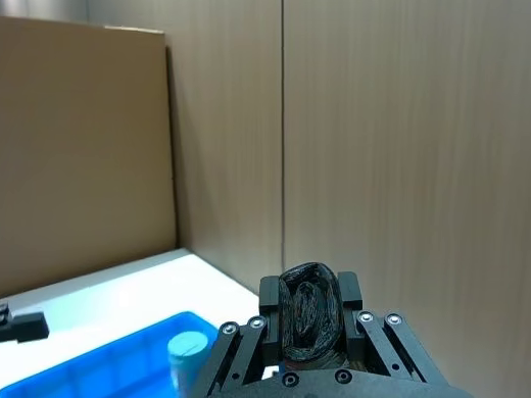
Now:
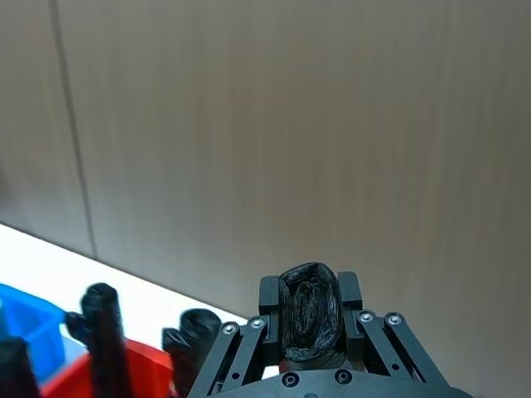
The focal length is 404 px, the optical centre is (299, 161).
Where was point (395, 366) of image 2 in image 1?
on the gripper
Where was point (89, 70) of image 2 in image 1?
[307, 121]
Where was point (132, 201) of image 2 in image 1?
[332, 257]
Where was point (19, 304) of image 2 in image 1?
hidden
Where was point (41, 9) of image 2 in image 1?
[272, 66]
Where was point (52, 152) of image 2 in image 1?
[260, 199]
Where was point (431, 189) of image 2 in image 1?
out of view
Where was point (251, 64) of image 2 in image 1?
[501, 110]
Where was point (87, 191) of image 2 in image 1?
[287, 241]
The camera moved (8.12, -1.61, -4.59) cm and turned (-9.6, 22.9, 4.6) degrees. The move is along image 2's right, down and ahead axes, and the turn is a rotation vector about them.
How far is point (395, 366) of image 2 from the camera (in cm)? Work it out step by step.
In image 1: it moves with the camera, so can't triangulate
Estimated depth ≈ 12.0 cm
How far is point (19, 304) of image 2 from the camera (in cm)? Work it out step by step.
In image 1: hidden, so can't triangulate
Estimated depth ≈ 52.8 cm
